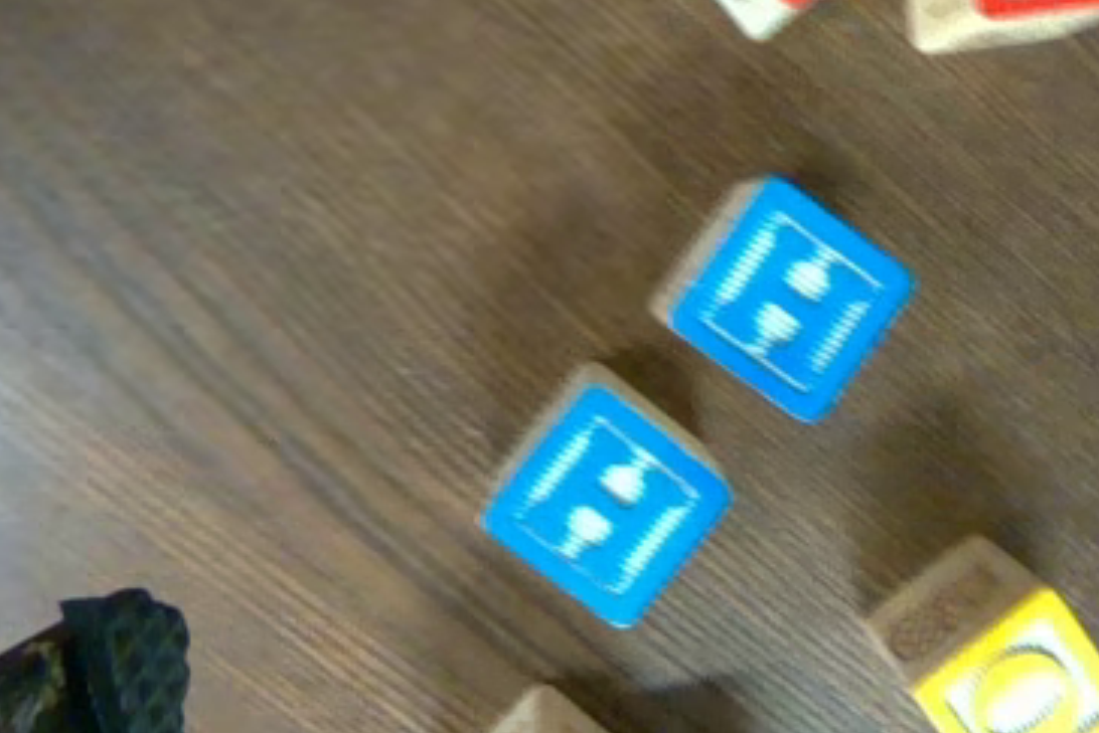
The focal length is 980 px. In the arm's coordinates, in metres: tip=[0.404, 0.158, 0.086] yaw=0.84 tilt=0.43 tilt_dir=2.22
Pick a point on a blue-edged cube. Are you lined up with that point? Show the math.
Blue-edged cube: pixel (611, 502)
Spot straight below the gripper: (628, 489)
Gap right in the image ≈ -0.003 m
Gap up in the image ≈ -0.001 m
Image right, in the arm's axes = (cos(yaw), sin(yaw)) = (cos(0.84), sin(0.84)) = (0.667, 0.745)
Image up, in the arm's axes = (-sin(yaw), cos(yaw)) = (-0.745, 0.667)
Move = gap right * image right + gap up * image up = -0.003 * (0.667, 0.745) + (-0.001) * (-0.745, 0.667) = (-0.001, -0.003) m
New position = tip + move = (0.404, 0.158) + (-0.001, -0.003) = (0.403, 0.155) m
Length of the move = sqrt((-0.001)^2 + (-0.003)^2) = 0.003 m
Lined up (within 0.02 m)? 0.003 < 0.02, so yes
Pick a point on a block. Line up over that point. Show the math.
Block: pixel (783, 294)
Spot straight below the gripper: (628, 489)
Gap right in the image ≈ 0.025 m
Gap up in the image ≈ 0.032 m
Image right, in the arm's axes = (cos(yaw), sin(yaw)) = (cos(0.84), sin(0.84)) = (0.667, 0.745)
Image up, in the arm's axes = (-sin(yaw), cos(yaw)) = (-0.745, 0.667)
Move = gap right * image right + gap up * image up = 0.025 * (0.667, 0.745) + 0.032 * (-0.745, 0.667) = (-0.007, 0.040) m
New position = tip + move = (0.404, 0.158) + (-0.007, 0.040) = (0.397, 0.198) m
Length of the move = sqrt((-0.007)^2 + 0.040^2) = 0.041 m
Lined up before the move (within 0.02 m)? 0.041 >= 0.02, so no
